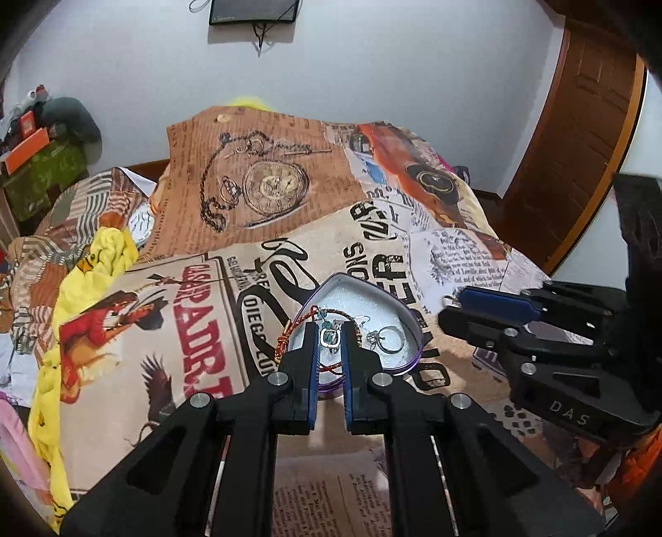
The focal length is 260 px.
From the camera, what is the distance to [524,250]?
1.547 metres

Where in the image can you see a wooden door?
(579,136)

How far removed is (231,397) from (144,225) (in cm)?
51.6

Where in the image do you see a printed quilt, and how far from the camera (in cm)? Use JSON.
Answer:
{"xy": [265, 198], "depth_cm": 45.4}

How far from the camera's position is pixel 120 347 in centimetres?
15.4

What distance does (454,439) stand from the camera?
5.3 cm

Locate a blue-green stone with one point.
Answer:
[327,326]

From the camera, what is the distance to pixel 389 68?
1044mm

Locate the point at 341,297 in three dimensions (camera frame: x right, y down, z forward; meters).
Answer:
(0.008, 0.026, 0.211)

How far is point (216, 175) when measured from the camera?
421 millimetres

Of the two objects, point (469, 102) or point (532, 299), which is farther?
point (469, 102)

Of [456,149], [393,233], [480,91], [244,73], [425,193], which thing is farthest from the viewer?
[456,149]

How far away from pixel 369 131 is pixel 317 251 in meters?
0.569

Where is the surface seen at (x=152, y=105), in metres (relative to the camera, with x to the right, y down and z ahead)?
(-0.917, -0.825, 0.862)

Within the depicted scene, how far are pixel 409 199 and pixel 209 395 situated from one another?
17.05 inches

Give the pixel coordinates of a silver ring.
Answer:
[391,338]

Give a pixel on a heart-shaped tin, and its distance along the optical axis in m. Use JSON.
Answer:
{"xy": [408, 316], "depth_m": 0.195}

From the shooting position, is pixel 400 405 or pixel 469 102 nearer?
pixel 400 405

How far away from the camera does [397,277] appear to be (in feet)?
0.897

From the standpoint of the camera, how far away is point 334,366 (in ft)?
0.547

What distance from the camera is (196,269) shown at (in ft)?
1.010

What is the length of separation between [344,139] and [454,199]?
0.348 meters
